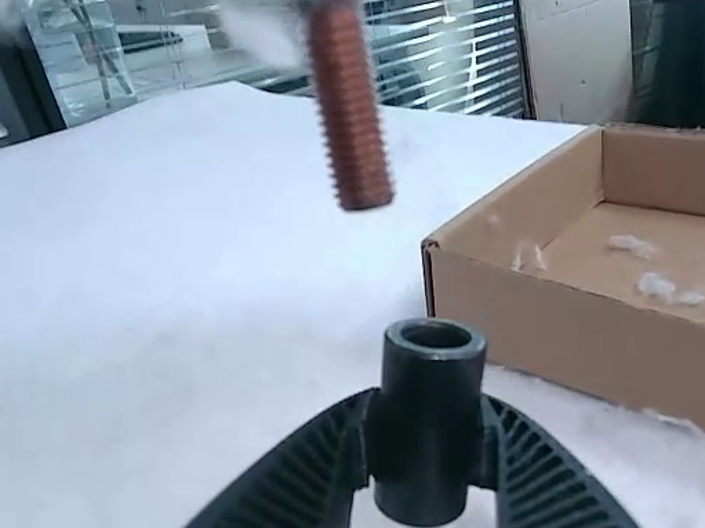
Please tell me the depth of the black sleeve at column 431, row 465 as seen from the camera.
0.122 metres.
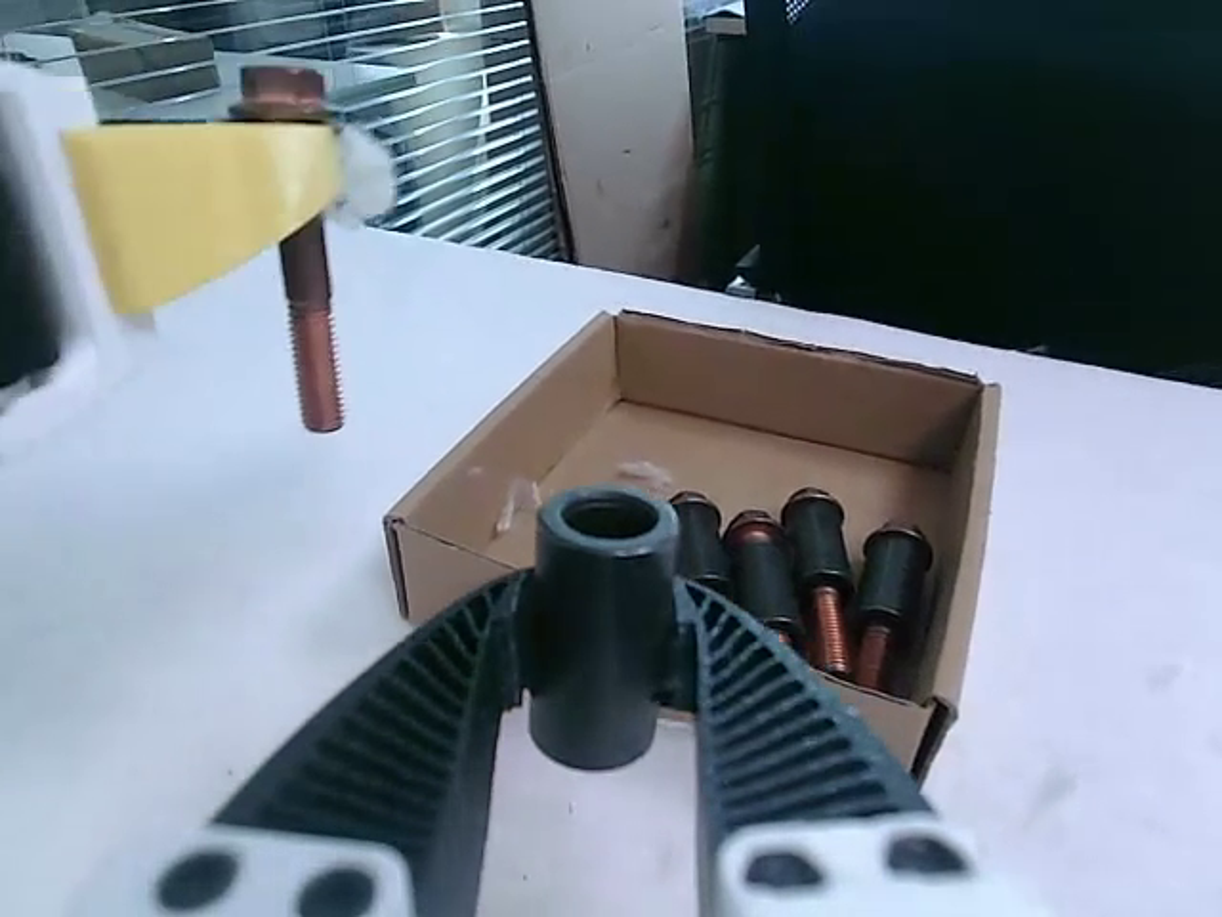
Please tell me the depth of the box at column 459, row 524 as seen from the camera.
0.273 metres.
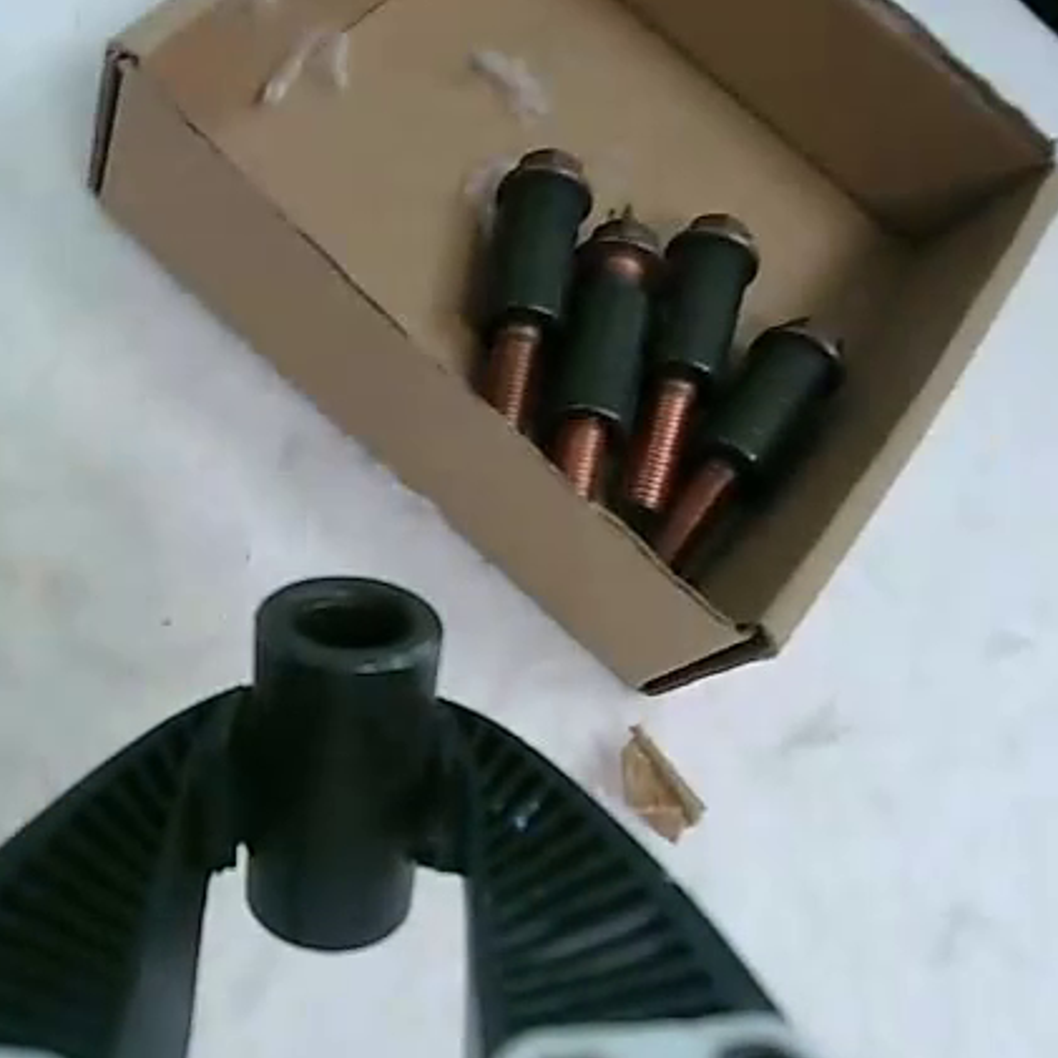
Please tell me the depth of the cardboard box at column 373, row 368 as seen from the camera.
0.224 metres.
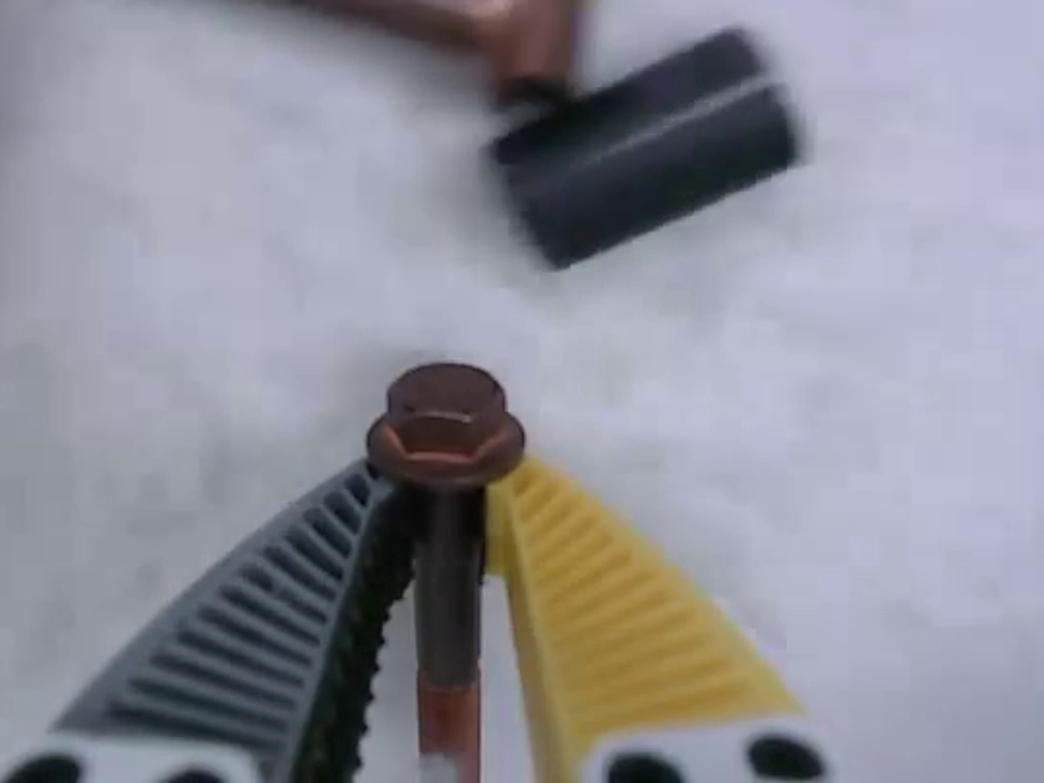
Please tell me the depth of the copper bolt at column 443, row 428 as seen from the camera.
0.118 metres.
